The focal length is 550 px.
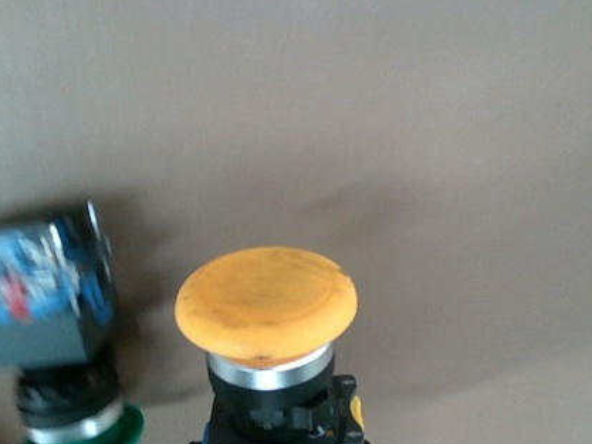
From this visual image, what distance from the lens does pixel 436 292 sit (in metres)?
0.179

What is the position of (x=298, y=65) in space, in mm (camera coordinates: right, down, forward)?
(1, -43, 156)

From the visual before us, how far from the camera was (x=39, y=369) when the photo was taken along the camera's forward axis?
6.19 inches

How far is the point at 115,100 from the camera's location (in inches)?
6.25

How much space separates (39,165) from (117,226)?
28mm

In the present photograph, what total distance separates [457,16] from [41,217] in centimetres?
13.4

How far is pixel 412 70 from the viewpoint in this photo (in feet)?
0.513

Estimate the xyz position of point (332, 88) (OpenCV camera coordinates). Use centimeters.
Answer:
(1.0, -3.7, 15.8)

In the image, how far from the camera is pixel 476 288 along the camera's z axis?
0.584 ft

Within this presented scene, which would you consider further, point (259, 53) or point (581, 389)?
point (581, 389)

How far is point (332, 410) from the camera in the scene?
5.09 inches

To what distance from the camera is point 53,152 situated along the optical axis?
16.4 centimetres

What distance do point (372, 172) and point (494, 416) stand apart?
10.4 cm

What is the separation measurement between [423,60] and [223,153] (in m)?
0.063

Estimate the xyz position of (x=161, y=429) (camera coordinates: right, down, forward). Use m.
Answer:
(-0.049, 0.075, 0.196)

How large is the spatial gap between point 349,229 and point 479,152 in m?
0.045

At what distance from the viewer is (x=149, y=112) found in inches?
6.30

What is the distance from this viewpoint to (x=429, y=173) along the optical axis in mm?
166

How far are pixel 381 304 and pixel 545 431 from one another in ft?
0.280

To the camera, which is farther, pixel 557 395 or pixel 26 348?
pixel 557 395

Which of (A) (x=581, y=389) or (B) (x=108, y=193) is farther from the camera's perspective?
(A) (x=581, y=389)
